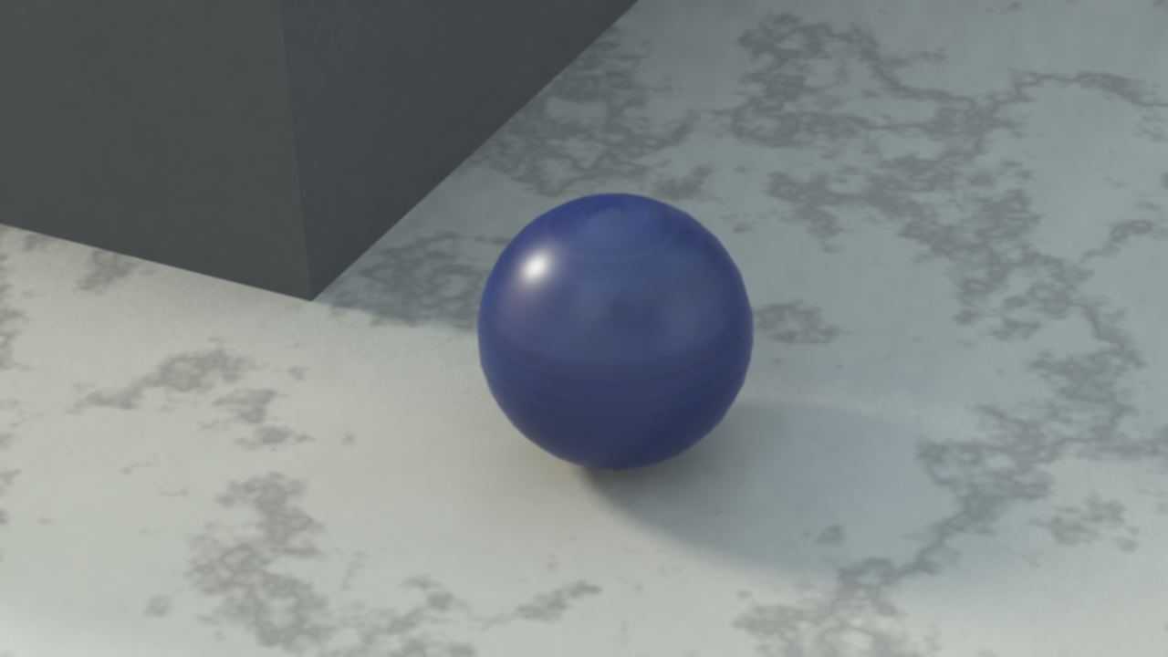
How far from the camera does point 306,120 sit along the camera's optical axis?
48.5cm

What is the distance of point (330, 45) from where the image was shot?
0.49 meters

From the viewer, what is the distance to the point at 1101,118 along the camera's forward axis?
0.54 metres

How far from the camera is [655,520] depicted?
0.44m

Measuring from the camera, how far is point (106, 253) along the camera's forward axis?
51.7cm

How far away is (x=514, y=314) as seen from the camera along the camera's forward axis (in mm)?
433

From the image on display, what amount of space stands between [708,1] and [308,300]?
5.25 inches

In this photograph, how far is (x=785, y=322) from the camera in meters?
0.49

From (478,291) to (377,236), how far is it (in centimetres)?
2.6

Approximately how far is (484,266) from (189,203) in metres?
0.05

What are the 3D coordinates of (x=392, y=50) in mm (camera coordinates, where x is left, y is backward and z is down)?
(33, -506, -49)

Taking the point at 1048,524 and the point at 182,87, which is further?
the point at 182,87

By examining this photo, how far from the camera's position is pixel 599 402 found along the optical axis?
0.43m

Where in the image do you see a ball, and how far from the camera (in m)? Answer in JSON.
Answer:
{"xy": [615, 331], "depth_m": 0.427}

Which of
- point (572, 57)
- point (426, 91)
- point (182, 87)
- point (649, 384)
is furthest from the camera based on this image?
point (572, 57)

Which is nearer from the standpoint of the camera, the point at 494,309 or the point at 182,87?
the point at 494,309

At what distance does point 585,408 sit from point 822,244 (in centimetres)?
9.3

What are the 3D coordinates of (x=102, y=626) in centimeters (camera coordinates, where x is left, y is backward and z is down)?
(7.1, -42.6, 4.4)
